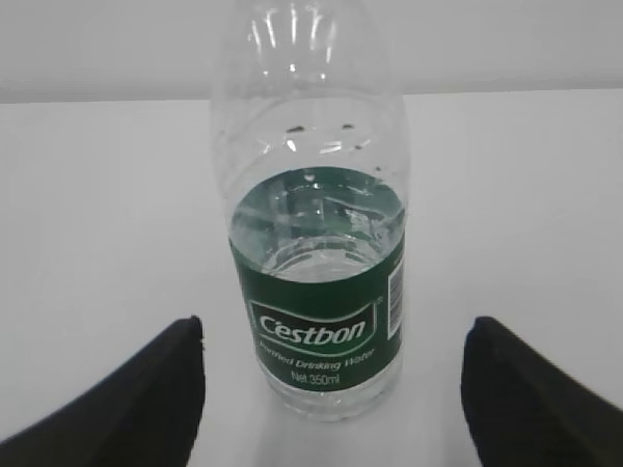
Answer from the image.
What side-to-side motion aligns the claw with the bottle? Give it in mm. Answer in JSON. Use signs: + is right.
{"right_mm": 10}
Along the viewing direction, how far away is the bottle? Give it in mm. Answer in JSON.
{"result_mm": 440}
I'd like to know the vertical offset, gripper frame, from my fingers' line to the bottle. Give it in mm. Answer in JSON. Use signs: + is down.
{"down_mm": -5}
